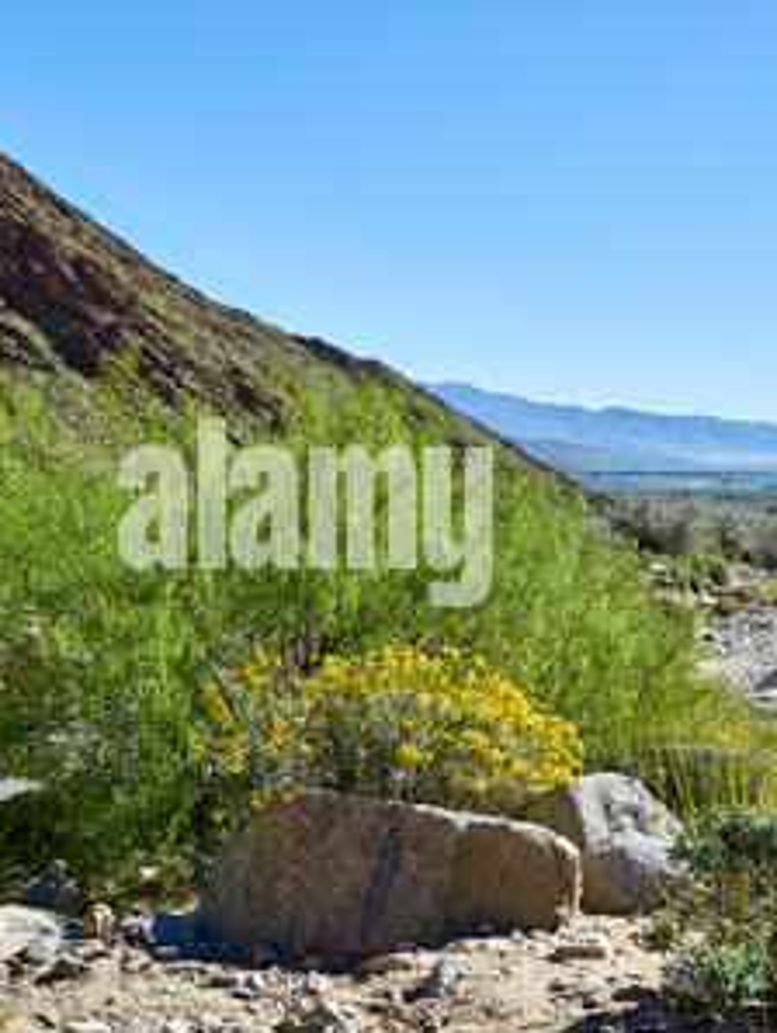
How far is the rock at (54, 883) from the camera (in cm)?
616.8
